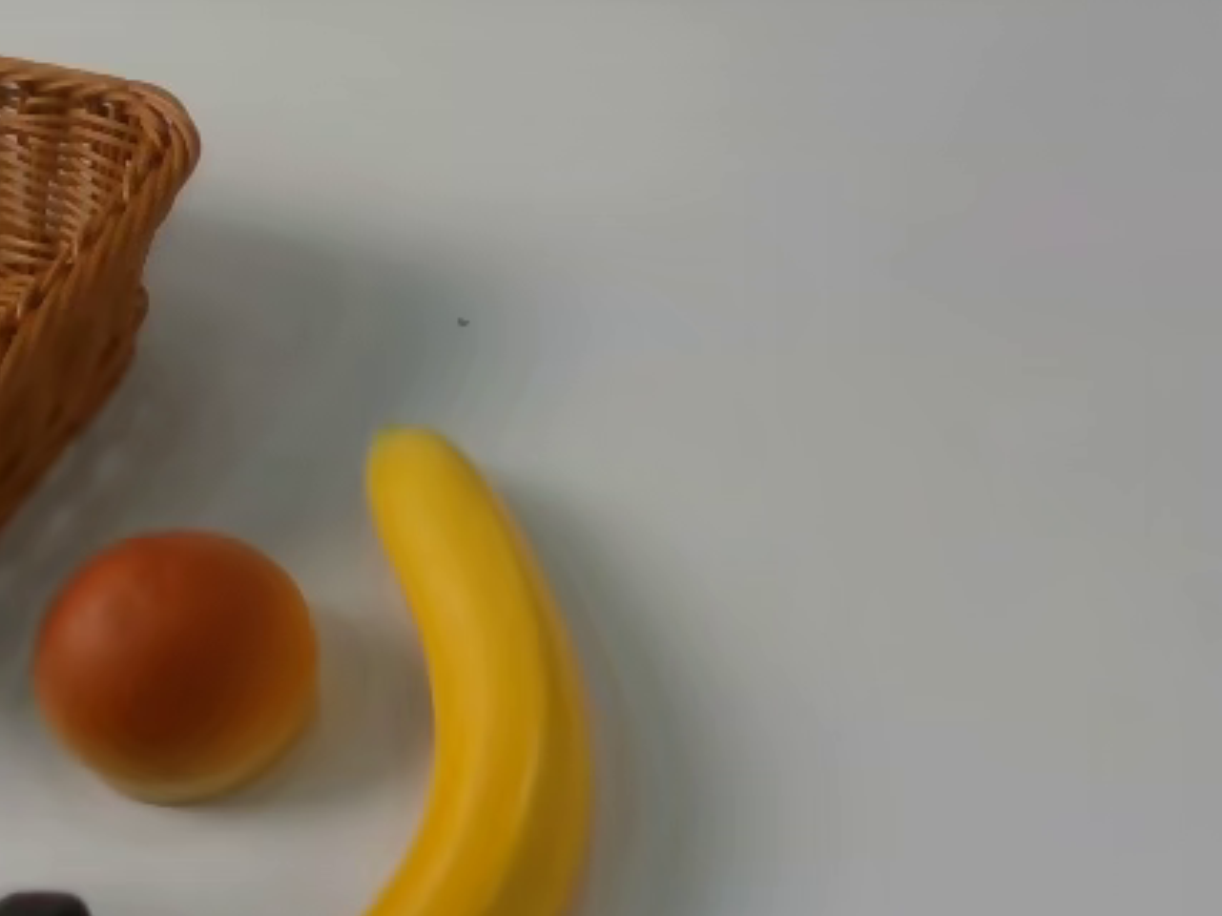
**Going by the photo, to move the fruit located at (181, 668) to where the banana is, would you go right or left?
A: right
B: left**
A

**Compared with 29mm, is the fruit located at (181, 668) narrower?
A: No
B: Yes**
A

